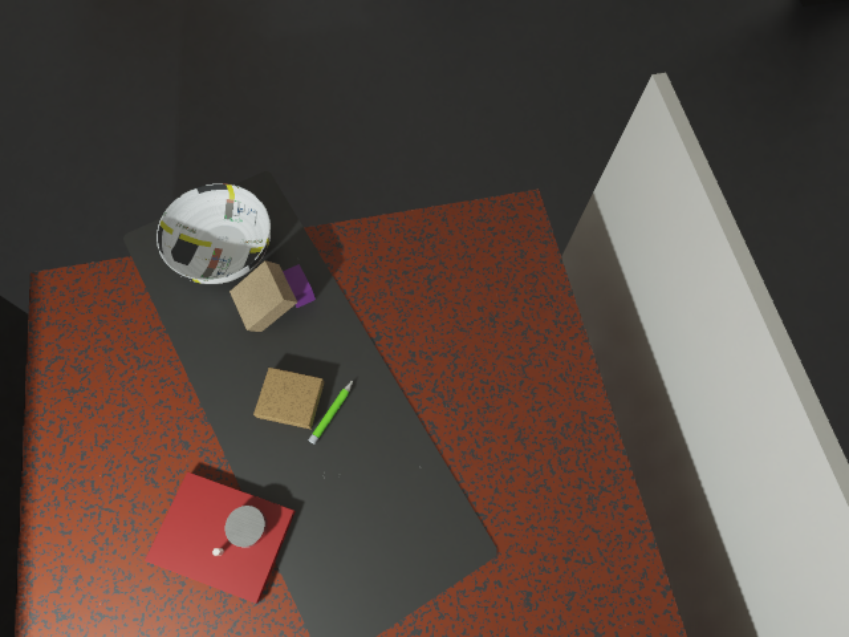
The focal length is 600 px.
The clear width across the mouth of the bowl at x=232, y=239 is 16.4 centimeters.
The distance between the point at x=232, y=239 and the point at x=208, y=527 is 43.2 centimeters.
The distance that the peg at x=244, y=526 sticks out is 1.8 centimeters.
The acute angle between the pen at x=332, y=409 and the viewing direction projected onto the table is 27 deg.
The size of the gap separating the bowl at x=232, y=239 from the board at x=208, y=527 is 26.7 centimeters.
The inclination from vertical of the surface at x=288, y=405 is 90 deg.
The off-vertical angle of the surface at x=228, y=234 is 90 deg.
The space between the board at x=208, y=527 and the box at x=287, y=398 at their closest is 9.8 centimeters.
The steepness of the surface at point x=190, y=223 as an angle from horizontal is 32 deg.
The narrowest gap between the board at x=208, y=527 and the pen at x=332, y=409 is 8.9 centimeters.
